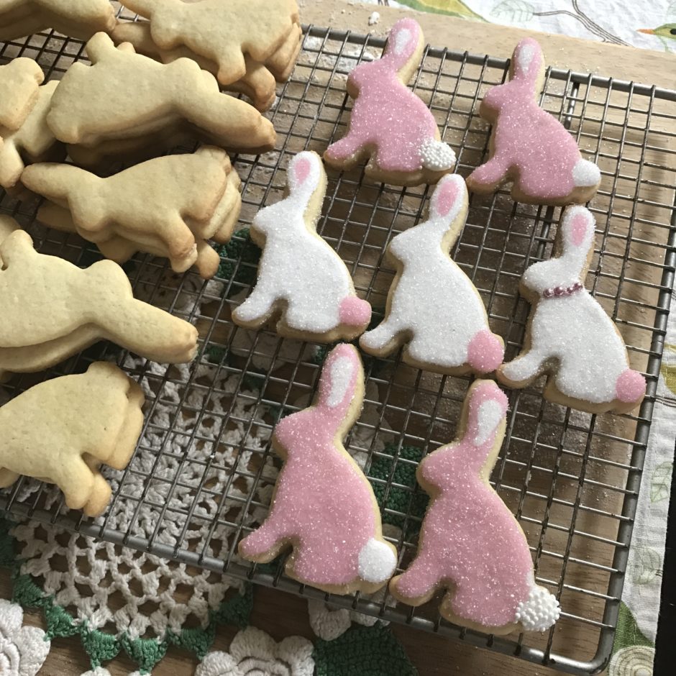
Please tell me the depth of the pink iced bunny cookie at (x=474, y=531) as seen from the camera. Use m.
0.407 m
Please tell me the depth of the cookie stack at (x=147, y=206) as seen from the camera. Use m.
0.450 m
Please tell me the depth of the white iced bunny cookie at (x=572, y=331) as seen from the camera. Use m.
0.430 m
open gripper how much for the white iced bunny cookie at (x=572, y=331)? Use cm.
4.9 cm
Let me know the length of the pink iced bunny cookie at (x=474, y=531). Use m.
0.091 m
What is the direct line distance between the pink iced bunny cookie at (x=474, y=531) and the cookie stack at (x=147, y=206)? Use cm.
18.4 cm
